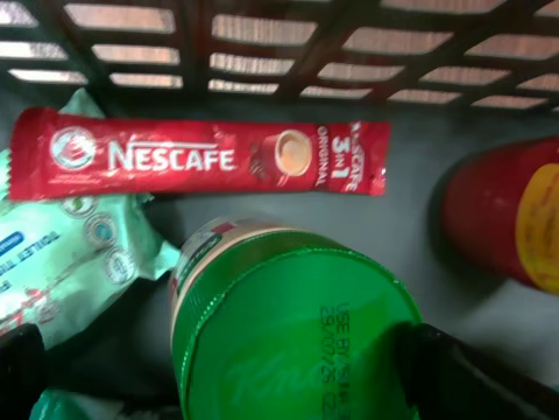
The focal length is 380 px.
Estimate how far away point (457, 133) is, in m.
0.170
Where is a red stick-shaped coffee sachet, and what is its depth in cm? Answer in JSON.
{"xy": [79, 155], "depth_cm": 13.2}
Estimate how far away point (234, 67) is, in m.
0.120
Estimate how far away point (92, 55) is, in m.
0.114
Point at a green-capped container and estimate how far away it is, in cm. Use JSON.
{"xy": [289, 307], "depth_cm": 8.9}
